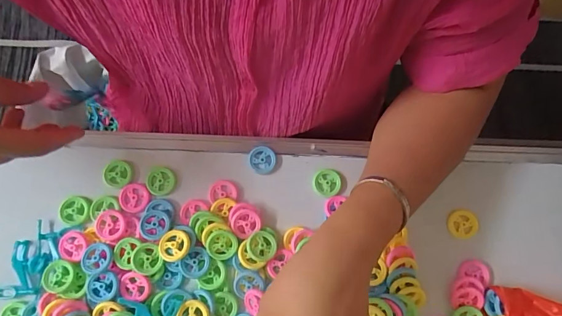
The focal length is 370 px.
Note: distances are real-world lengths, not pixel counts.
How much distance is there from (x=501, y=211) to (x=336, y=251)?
0.235m

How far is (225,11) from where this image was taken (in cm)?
30.3

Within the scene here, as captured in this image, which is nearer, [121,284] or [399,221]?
[399,221]

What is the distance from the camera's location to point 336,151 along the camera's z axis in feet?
1.317

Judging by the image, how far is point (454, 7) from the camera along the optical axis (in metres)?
0.287

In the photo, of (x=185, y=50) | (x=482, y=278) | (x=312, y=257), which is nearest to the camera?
(x=312, y=257)

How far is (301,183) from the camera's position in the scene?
39.1cm

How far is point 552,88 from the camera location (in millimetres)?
1122

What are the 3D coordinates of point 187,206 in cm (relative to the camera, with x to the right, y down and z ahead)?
(-9.5, 4.9, 37.5)

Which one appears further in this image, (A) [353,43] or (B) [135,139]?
(B) [135,139]

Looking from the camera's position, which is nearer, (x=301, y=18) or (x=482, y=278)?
(x=301, y=18)

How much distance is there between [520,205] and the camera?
1.310 ft

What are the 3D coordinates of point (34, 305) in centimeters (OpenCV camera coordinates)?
(-23.1, 13.8, 34.6)

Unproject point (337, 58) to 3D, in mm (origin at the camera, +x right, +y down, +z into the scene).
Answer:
(47, -83, 308)

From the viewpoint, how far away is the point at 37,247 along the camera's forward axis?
36.2 cm

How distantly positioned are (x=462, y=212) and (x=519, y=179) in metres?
0.079

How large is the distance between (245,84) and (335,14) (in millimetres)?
110

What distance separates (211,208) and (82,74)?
530 mm

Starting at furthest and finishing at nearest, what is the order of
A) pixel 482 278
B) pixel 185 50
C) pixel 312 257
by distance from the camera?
1. pixel 482 278
2. pixel 185 50
3. pixel 312 257

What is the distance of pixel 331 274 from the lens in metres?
0.265

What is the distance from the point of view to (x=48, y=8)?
0.341 meters

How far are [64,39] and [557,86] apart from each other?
4.602 feet

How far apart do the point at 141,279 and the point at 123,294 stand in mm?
24
